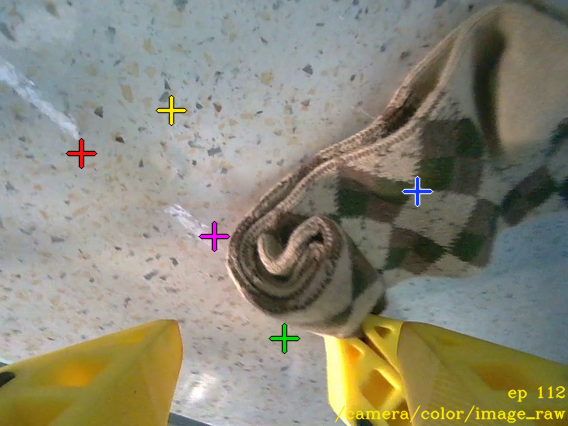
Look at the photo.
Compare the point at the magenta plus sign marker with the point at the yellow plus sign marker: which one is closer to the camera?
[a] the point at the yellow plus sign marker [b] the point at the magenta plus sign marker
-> a
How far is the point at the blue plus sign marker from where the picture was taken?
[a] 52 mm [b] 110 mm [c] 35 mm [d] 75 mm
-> b
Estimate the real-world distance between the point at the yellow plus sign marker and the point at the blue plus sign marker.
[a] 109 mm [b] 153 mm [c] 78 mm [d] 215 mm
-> c
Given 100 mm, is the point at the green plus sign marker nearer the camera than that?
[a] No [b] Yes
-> a
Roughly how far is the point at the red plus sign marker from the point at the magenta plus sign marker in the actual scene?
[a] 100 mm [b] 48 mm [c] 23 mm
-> b
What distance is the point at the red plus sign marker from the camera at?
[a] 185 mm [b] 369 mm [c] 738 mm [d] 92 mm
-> d
